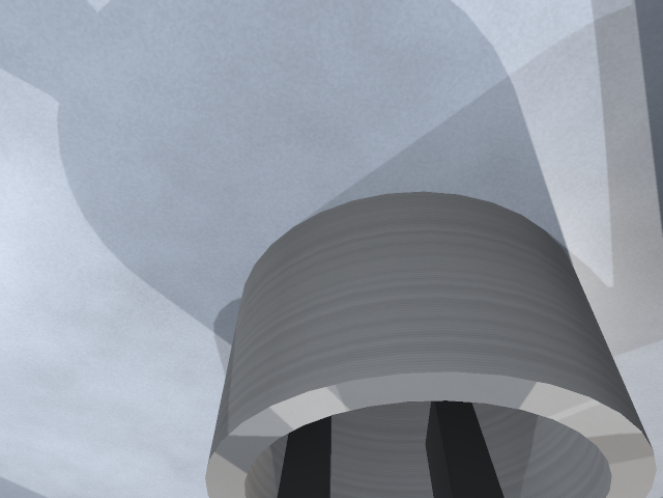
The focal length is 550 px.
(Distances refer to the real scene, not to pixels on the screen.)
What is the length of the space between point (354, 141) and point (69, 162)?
0.204ft

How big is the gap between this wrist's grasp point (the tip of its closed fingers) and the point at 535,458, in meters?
0.047

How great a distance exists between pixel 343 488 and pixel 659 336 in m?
0.098

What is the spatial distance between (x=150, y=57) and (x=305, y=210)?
4.5 centimetres

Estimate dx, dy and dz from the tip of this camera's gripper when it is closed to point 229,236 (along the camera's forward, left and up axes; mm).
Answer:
(4, 36, 43)

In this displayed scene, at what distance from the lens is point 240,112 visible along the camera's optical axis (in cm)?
11.0

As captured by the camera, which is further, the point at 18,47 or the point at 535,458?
the point at 535,458

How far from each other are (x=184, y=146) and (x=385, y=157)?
0.043 m

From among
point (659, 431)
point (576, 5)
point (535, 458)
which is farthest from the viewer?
point (659, 431)

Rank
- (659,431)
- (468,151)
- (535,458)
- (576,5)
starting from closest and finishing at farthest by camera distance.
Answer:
1. (576,5)
2. (468,151)
3. (535,458)
4. (659,431)

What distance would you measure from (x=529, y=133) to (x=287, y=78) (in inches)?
1.97

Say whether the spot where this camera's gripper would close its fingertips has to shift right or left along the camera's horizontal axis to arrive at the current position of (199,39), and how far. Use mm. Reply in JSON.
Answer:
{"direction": "left", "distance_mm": 36}

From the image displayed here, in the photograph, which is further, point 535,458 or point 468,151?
point 535,458

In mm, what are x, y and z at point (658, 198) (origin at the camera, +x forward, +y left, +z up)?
(122, -73, 11)

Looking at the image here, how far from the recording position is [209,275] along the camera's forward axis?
14.1 cm

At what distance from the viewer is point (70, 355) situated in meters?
0.166

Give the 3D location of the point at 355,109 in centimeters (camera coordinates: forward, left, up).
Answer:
(10.9, -0.5, 2.8)

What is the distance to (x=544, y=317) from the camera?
0.329ft

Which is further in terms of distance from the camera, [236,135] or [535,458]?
[535,458]

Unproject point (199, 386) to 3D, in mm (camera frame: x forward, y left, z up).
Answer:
(175, 42, -44)

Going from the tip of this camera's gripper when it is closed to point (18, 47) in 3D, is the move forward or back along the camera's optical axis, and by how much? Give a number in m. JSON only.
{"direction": "back", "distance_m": 0.026}

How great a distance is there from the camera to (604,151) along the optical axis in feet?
0.374

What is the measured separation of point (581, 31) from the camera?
0.098 meters

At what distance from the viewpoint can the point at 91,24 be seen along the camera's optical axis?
9.9 centimetres

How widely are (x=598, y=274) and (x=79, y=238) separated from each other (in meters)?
0.129

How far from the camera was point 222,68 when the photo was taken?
104mm

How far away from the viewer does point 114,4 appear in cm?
9.7
